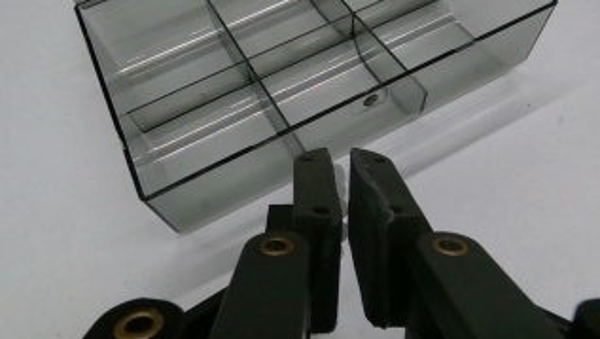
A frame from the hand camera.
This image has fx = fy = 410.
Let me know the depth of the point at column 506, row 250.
162mm.
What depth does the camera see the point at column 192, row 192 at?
It's 149mm away.
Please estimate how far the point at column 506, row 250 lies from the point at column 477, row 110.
Estimated: 71mm.
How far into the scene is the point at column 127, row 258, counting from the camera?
The depth is 179mm.
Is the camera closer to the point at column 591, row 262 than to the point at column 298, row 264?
no
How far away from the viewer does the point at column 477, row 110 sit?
197mm.
